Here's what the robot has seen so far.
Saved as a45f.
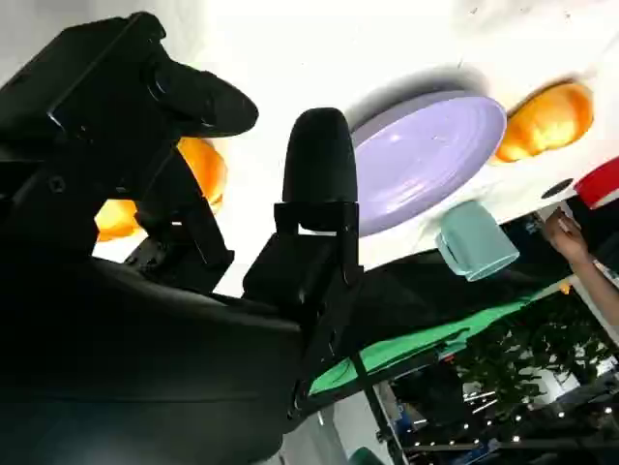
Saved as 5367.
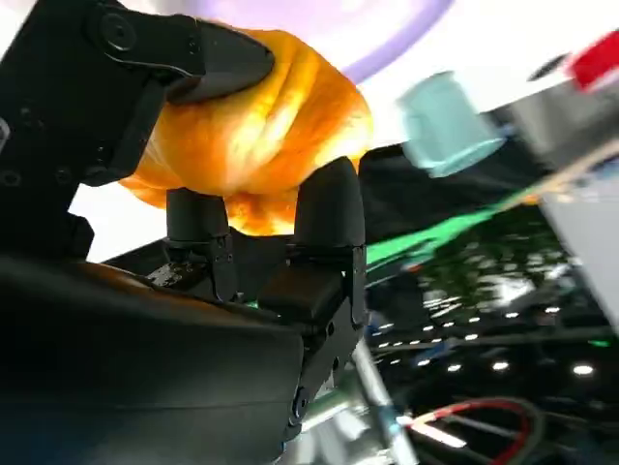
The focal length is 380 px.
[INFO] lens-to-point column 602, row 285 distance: 6.4 ft
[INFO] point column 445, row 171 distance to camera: 1.4 ft
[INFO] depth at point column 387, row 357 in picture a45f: 3.4 ft
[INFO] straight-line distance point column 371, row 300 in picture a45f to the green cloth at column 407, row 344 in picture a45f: 0.6 ft
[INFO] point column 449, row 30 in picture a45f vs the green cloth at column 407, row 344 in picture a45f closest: Point column 449, row 30 in picture a45f
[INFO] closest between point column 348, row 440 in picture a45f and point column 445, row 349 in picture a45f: Point column 445, row 349 in picture a45f
